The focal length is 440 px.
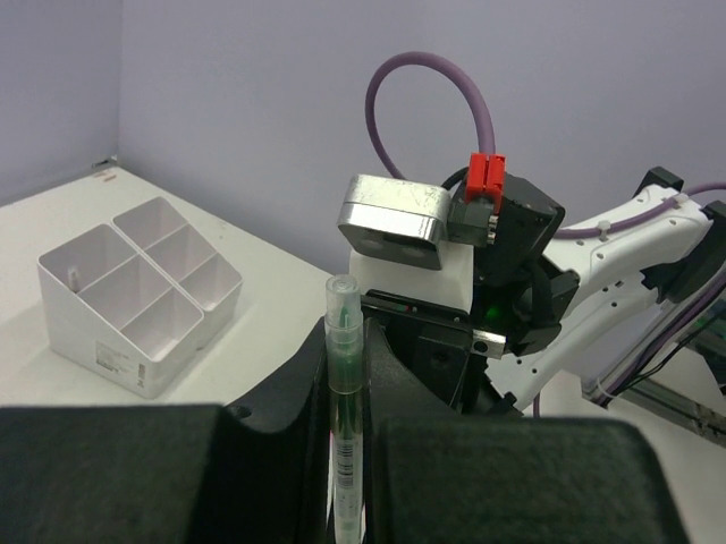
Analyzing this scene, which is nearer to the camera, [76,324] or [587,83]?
[76,324]

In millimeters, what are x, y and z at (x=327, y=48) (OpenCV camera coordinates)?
(-66, -349, 674)

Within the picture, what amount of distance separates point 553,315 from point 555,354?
182 mm

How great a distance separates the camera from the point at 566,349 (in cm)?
47.2

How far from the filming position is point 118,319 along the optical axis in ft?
1.699

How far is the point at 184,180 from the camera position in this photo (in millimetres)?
874

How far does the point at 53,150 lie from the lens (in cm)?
74.9

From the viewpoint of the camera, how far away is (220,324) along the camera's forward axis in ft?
2.009

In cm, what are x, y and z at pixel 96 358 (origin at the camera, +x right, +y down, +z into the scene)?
(-30.6, 9.4, 49.1)

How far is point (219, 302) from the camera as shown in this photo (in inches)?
22.41

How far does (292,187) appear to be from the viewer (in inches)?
31.76

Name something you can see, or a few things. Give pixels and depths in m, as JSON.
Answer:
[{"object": "white organiser box", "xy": [108, 353], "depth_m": 0.477}]

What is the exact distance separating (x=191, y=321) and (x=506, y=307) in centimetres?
39.7

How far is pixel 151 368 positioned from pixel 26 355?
0.518 ft

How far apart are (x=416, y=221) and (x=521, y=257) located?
114 millimetres

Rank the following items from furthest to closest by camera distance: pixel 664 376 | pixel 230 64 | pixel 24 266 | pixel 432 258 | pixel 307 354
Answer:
pixel 664 376 > pixel 230 64 > pixel 24 266 > pixel 432 258 > pixel 307 354

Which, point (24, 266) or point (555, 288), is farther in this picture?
point (24, 266)

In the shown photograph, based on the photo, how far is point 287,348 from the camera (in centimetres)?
64.3
